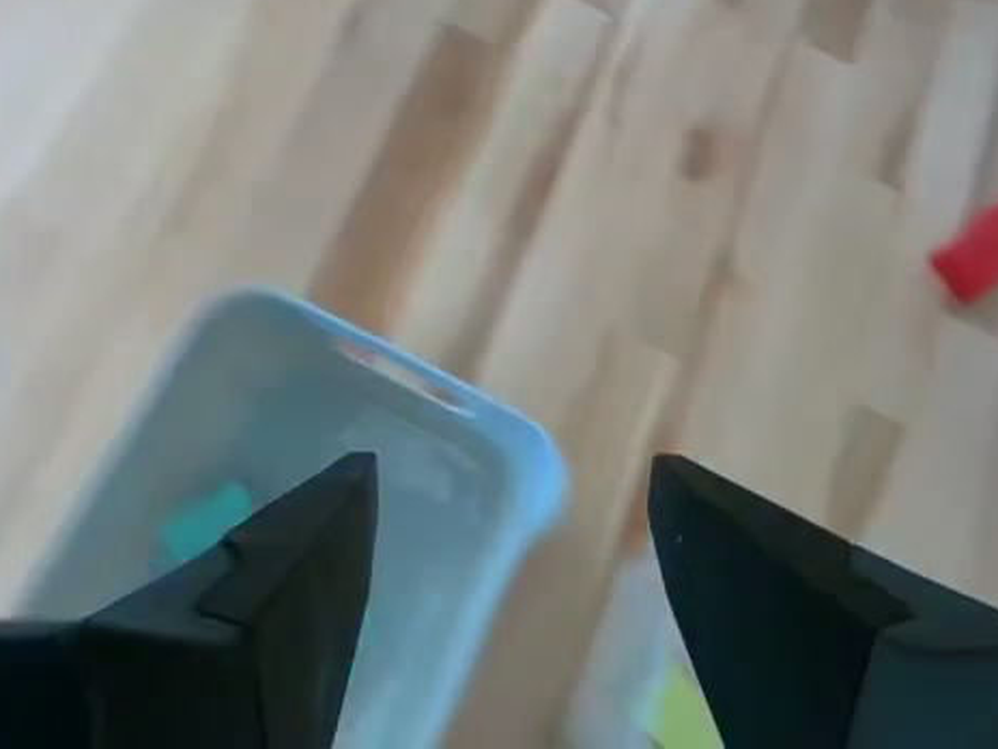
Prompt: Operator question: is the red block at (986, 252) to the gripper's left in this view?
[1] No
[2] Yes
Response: 1

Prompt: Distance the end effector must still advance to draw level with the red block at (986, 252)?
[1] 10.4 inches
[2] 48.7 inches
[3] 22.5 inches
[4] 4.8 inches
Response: 1

